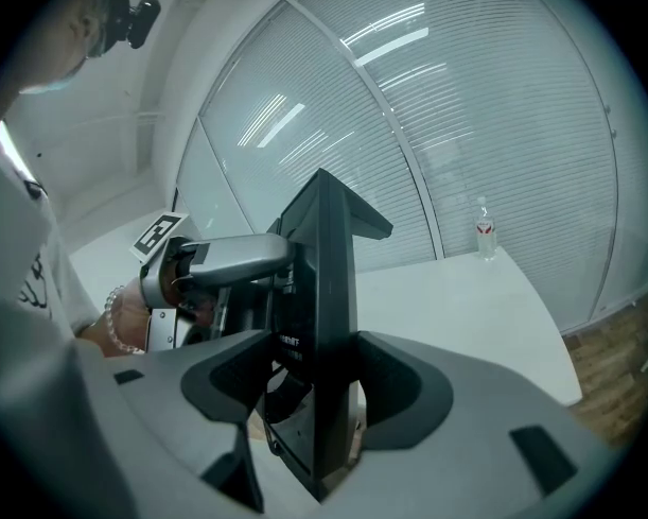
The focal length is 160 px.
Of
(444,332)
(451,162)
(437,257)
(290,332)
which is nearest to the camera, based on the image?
(290,332)

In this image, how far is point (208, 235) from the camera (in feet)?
5.260

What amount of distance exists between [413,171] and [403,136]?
13.7 cm

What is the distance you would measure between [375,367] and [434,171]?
0.711 metres

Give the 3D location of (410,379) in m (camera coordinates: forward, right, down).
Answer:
(0.056, 0.038, 0.053)

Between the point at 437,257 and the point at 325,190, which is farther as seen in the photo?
the point at 437,257

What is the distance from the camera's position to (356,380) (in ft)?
0.320

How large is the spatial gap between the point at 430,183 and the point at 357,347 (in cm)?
69.4

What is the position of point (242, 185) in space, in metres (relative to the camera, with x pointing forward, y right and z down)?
(0.995, -0.576, -0.525)

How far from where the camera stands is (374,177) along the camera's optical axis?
25.06 inches

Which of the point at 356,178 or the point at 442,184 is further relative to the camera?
the point at 356,178

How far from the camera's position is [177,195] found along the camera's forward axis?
179.7cm

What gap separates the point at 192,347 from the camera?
6.3cm

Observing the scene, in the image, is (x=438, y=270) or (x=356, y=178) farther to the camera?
(x=356, y=178)

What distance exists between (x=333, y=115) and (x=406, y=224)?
0.590 meters

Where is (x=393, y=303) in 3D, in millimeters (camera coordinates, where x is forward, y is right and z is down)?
(552, 256, 159)

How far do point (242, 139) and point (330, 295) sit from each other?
1.186 m

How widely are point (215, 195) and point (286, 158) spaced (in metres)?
0.874

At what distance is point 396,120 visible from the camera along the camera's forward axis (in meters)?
0.451

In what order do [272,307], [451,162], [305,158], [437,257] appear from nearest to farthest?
[272,307], [451,162], [437,257], [305,158]

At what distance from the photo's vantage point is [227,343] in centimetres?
7.7

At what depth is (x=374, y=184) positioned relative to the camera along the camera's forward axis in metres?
0.650

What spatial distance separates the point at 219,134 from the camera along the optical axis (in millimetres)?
864
